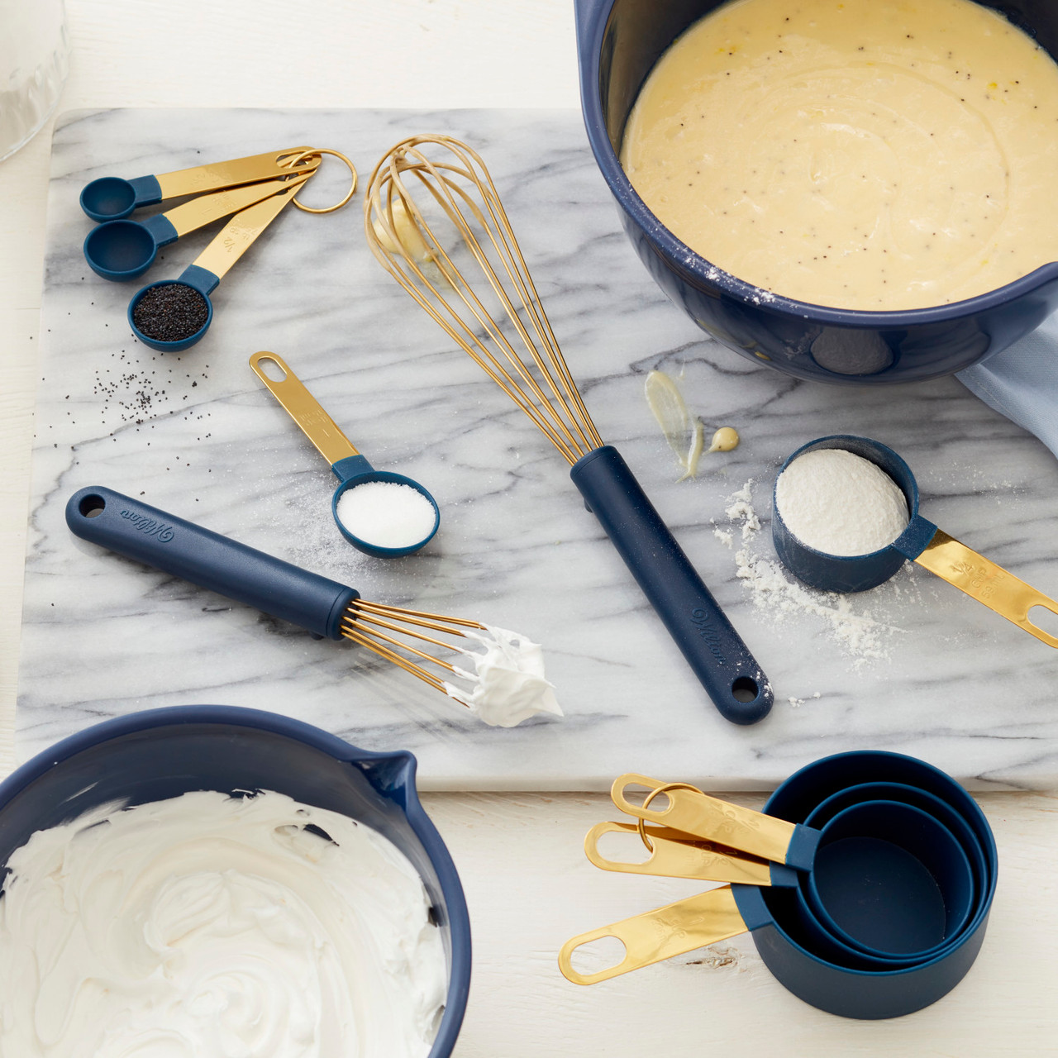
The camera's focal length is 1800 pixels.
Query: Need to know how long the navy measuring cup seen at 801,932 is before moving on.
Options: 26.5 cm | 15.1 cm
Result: 15.1 cm
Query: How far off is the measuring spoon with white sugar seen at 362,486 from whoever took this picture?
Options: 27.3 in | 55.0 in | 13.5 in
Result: 27.3 in
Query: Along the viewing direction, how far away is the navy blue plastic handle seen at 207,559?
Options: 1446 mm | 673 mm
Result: 673 mm
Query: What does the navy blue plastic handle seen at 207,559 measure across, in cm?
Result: 2.0 cm
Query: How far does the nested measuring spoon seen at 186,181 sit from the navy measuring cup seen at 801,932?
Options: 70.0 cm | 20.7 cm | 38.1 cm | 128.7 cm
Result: 38.1 cm
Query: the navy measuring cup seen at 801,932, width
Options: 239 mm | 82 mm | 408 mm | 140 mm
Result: 82 mm
